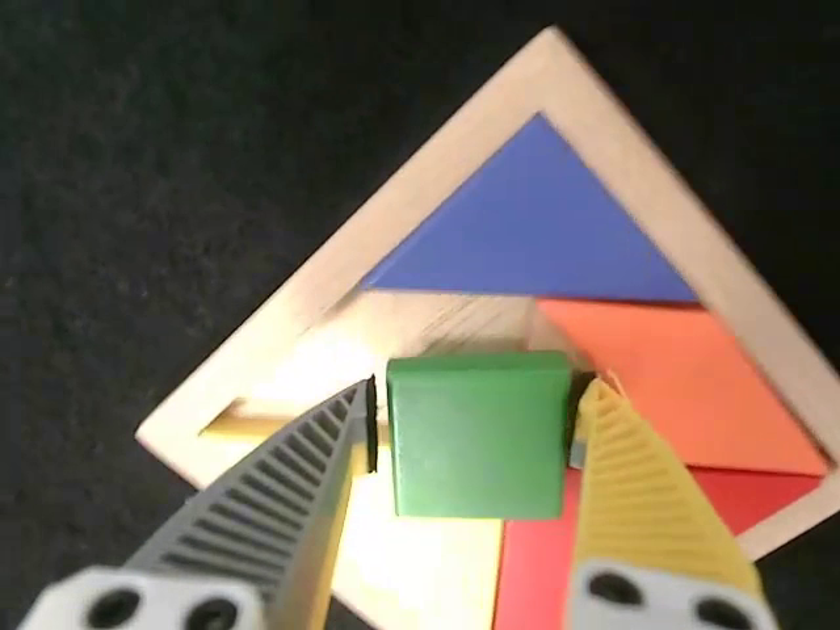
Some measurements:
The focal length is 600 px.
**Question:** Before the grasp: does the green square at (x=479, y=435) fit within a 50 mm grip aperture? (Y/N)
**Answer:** Y

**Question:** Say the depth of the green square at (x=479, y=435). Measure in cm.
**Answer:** Approximately 11.9 cm

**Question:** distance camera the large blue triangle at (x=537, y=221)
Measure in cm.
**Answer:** Approximately 11.2 cm

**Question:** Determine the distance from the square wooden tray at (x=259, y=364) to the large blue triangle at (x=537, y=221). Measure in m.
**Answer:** Approximately 0.064 m

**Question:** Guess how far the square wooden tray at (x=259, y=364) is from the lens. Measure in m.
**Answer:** Approximately 0.127 m

